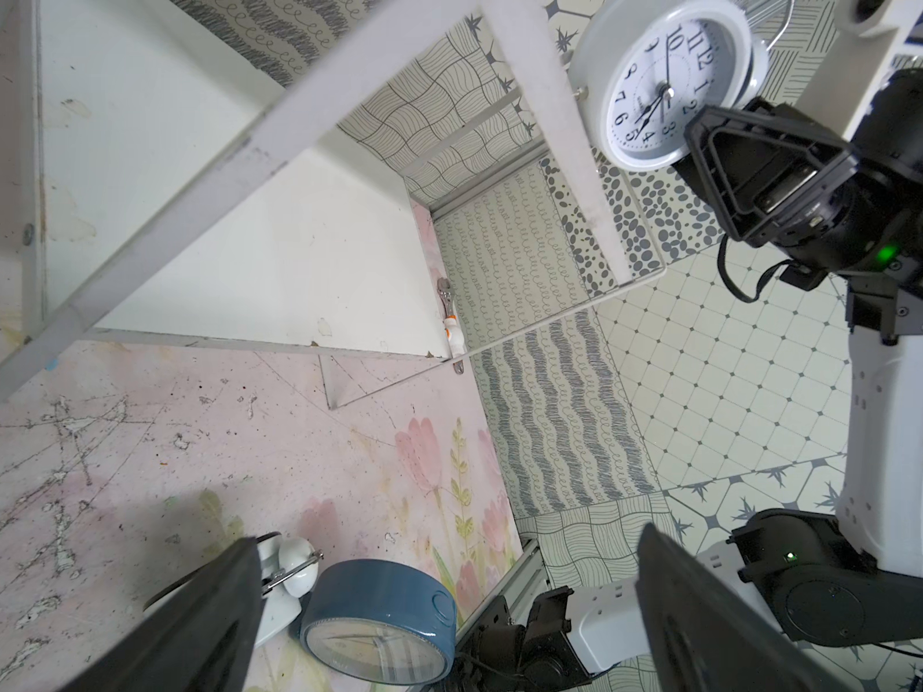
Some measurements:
sideways alignment to the white clock = Right 4.3 inches
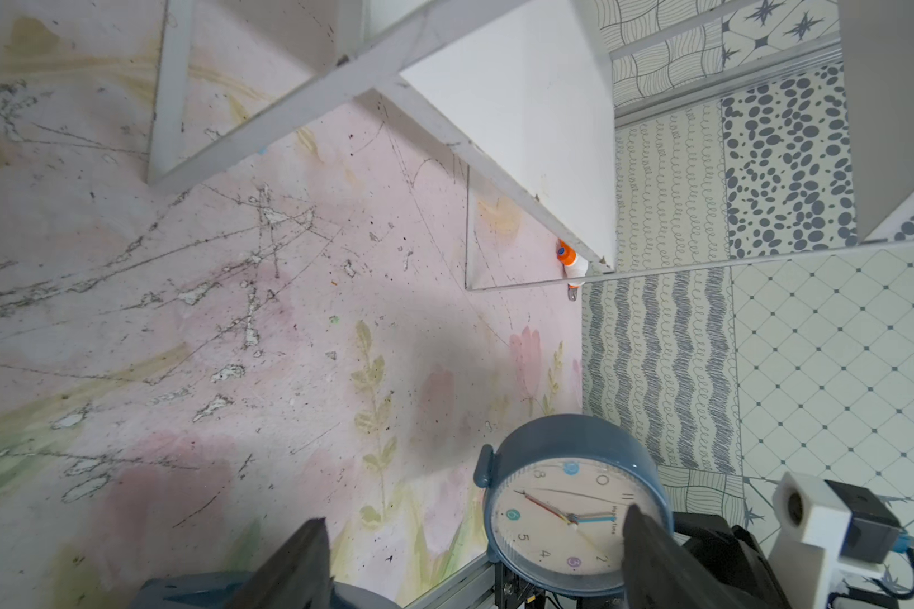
sideways alignment to the blue clock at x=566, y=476 = Right 2.2 inches
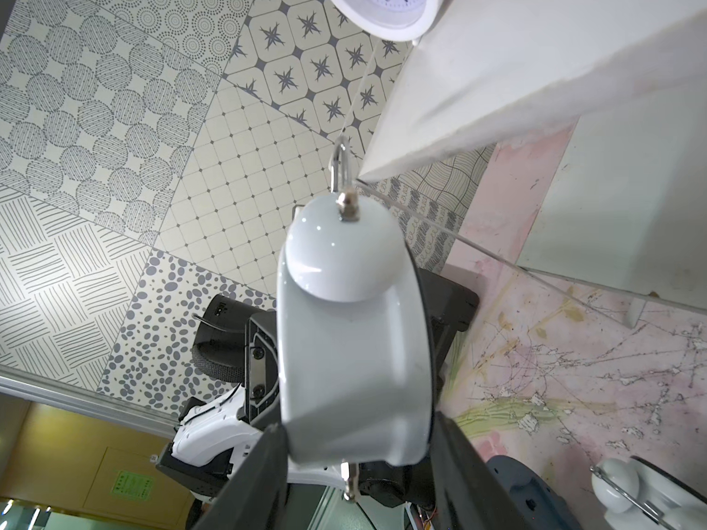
sideways alignment to the white clock = Right 0.9 inches
